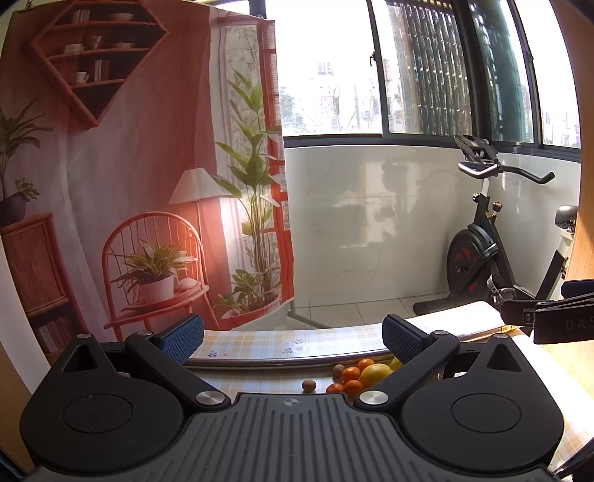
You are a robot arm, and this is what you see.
Find the printed backdrop and give the pixel.
Answer:
(130, 185)
Find the exercise bike and give the pixel.
Answer:
(483, 252)
What is the depth value of the spot at pixel (224, 90) (inches)? Tell me briefly.
Answer:
The z-distance from the camera to the spot at pixel (224, 90) is 38.5 inches.
Say the depth of the spot at pixel (483, 229). I need it in inches. Tell me briefly.
Answer:
The distance from the camera to the spot at pixel (483, 229) is 46.1 inches.
